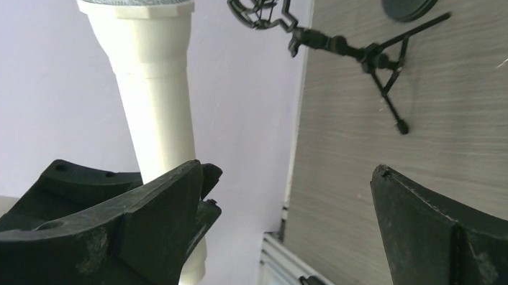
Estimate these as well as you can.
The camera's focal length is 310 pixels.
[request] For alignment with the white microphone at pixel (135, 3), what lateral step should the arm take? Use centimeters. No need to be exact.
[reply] 6cm to the left
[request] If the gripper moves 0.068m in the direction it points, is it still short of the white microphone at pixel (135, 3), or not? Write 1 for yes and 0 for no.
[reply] 0
